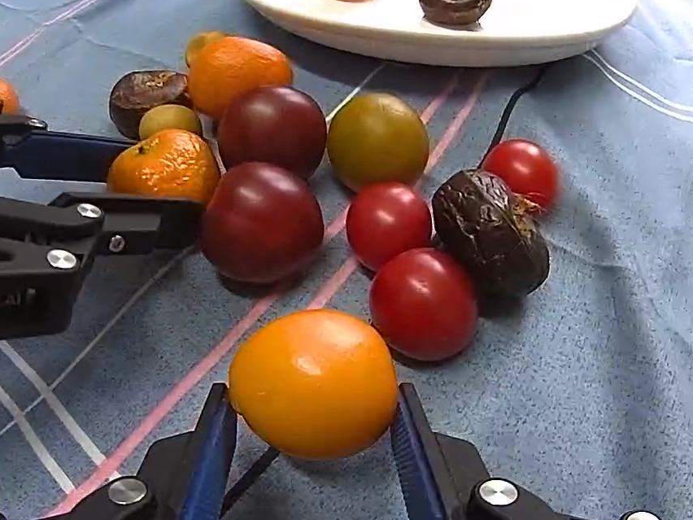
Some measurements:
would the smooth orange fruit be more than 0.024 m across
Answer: Yep
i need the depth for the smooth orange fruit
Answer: 0.102 m
